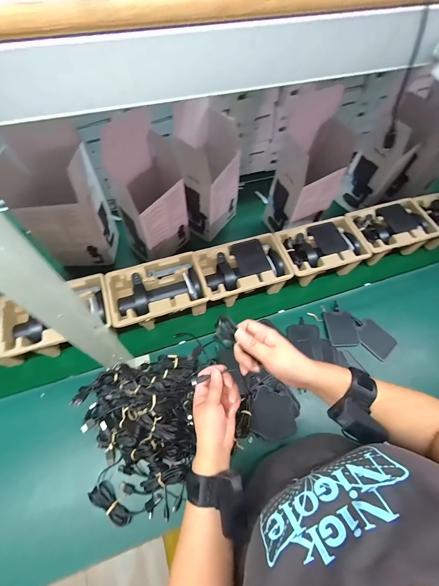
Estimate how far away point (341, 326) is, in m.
0.70
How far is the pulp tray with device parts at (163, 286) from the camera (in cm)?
67.5
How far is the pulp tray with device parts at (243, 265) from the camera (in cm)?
72.3
